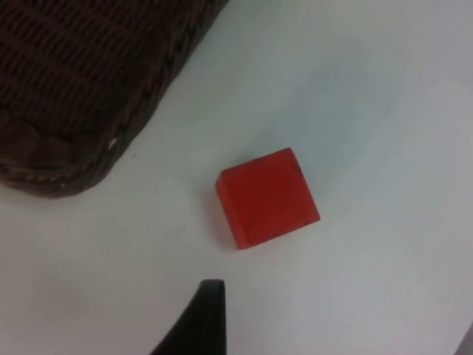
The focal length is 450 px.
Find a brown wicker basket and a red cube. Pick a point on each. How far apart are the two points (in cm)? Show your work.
Brown wicker basket: at (89, 66), depth: about 30.7 cm
Red cube: at (263, 192), depth: about 27.3 cm
Difference in the image plane: about 14.3 cm
Depth difference = 30.7 - 27.3 = 3.4 cm
Straight-line distance = sqrt(difference in the image plane^2 + depth difference^2) = sqrt(14.3^2 + 3.4^2) = 14.7 cm
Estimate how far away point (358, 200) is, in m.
0.329
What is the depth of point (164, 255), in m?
0.305
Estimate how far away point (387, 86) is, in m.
0.349
